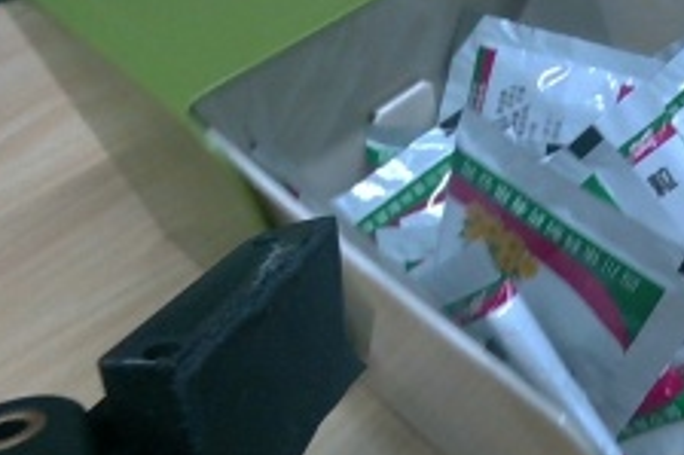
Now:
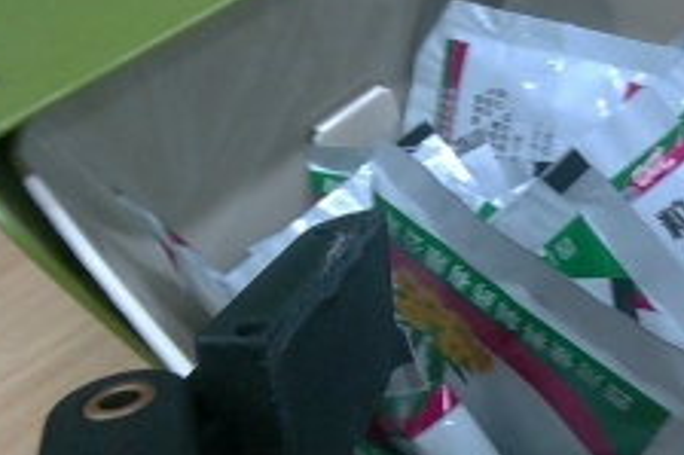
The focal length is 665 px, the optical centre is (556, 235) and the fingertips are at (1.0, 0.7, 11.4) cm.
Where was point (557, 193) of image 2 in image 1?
[577, 158]
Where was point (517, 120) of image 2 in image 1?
[533, 111]
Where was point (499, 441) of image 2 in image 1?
[543, 323]
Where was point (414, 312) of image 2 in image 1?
[477, 237]
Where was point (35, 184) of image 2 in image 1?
[215, 134]
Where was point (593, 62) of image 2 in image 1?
[594, 68]
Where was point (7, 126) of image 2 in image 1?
[202, 94]
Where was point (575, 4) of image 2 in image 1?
[577, 23]
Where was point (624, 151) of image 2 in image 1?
[625, 130]
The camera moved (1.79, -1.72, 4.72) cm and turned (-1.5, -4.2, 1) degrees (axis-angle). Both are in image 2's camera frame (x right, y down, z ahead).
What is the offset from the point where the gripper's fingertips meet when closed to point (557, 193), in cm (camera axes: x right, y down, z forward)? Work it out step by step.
In image 1: (577, 158)
Lens distortion: small
With the camera's turn undone = (577, 158) rotated by (1.5, 4.2, -1) degrees = (625, 139)
Disparity in x = 625 − 557 = 68 px
Pixels from centre = 625 − 556 = 69 px
Depth = (focal length × move right − pixels from centre × move ahead) / disparity = (665 × 1.79 − 69 × 4.72) / 68 = (1190.35 − 325.68) / 68 = 864.67 / 68 = 12.7 cm
Right of the camera = (x − centre x) × depth / focal length = (557 − 556) × 12.7 / 665 = 0.0 cm
Down from the camera = (y − centre y) × depth / focal length = (193 − 235) × 12.7 / 665 = -0.8 cm
Offset = (right, down, depth) − fingertips = (0.0, -0.8, 12.7) − (1.0, 0.7, 11.4) = (-1.0, -1.5, 1.3) cm
If I closed now, would that point be between the fingertips? no
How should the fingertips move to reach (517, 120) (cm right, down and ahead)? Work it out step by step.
In image 1: (533, 111)
Lens distortion: small
With the camera's turn undone = (533, 111) rotated by (1.5, 4.2, -1) degrees = (579, 93)
Disparity in x = 579 − 517 = 62 px
Pixels from centre = 579 − 556 = 23 px
Depth = (focal length × move right − pixels from centre × move ahead) / disparity = (665 × 1.79 − 23 × 4.72) / 62 = (1190.35 − 108.56) / 62 = 1081.79 / 62 = 17.4 cm
Right of the camera = (x − centre x) × depth / focal length = (517 − 556) × 17.4 / 665 = -1.0 cm
Down from the camera = (y − centre y) × depth / focal length = (120 − 235) × 17.4 / 665 = -3.0 cm
Offset = (right, down, depth) − fingertips = (-1.0, -3.0, 17.4) − (1.0, 0.7, 11.4) = (-2.0, -3.7, 6.0) cm
If I closed now, would that point be between the fingertips? no
